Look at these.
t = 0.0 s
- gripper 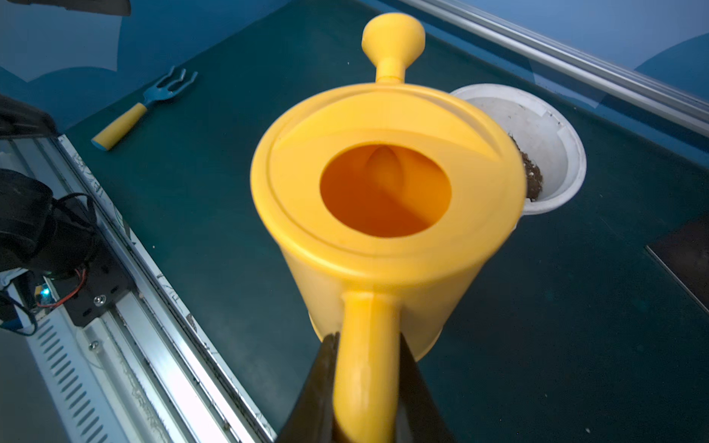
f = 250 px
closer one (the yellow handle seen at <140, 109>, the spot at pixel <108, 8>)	the spot at pixel <108, 8>
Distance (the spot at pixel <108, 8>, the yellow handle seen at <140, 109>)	38.9 centimetres
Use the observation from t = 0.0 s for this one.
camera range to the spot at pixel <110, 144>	44.1 centimetres
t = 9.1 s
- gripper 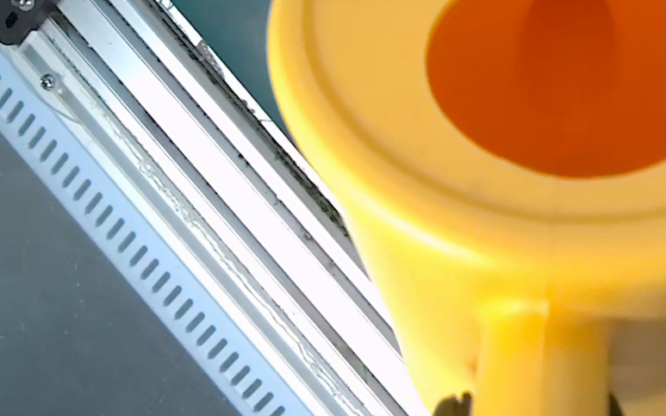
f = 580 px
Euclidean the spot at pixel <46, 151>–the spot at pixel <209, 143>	11.8 centimetres
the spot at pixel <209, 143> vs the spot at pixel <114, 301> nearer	the spot at pixel <209, 143>
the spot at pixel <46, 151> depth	45.1 centimetres
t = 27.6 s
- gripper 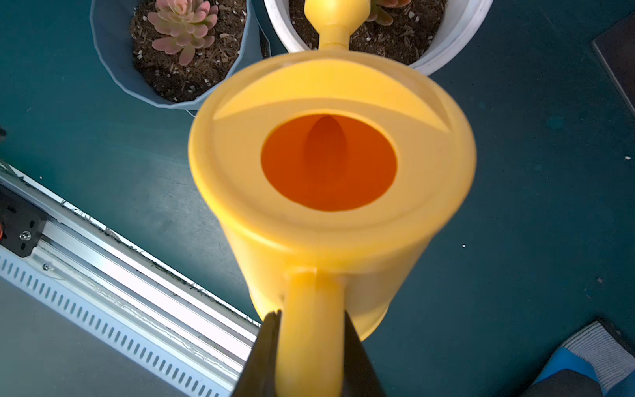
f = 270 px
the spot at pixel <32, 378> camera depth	39.4 centimetres
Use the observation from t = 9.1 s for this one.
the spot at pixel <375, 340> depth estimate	38.7 centimetres
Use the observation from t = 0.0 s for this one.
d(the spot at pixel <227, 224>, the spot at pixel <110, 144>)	27.2 centimetres
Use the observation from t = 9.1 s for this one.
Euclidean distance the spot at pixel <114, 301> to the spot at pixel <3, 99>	14.4 centimetres
